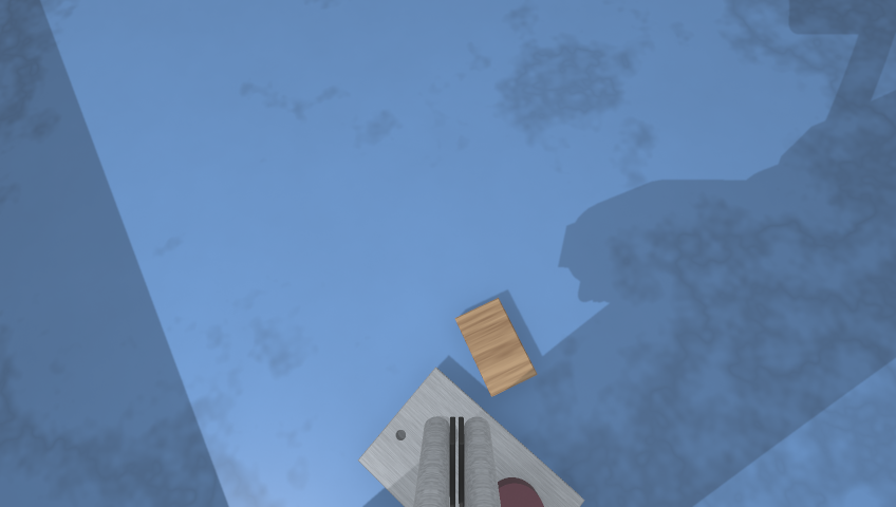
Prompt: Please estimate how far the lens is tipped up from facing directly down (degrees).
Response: 16

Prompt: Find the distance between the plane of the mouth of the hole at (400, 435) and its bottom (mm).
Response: 10

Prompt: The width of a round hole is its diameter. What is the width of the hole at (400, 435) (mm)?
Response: 6

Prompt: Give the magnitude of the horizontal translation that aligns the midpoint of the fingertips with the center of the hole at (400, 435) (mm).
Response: 36

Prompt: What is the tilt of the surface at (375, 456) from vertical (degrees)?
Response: 90

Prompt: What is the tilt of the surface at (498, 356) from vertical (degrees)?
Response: 90

